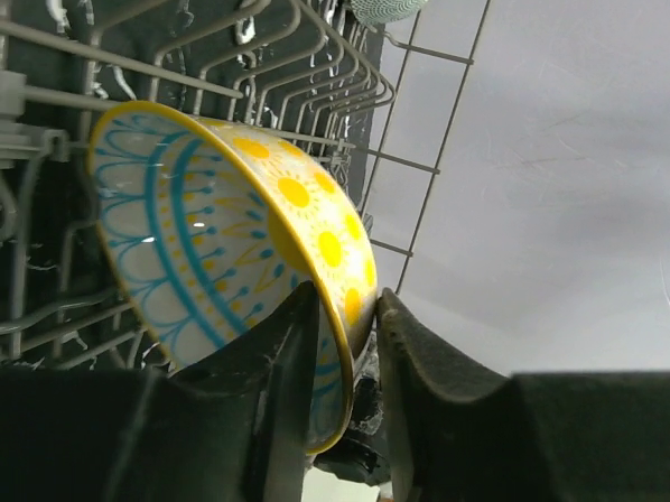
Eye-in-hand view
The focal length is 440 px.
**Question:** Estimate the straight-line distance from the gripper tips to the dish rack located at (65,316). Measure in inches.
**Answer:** Roughly 4 inches.

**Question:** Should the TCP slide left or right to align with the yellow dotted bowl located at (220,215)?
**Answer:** Left.

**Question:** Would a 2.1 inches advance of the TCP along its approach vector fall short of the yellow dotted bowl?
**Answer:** Nope.

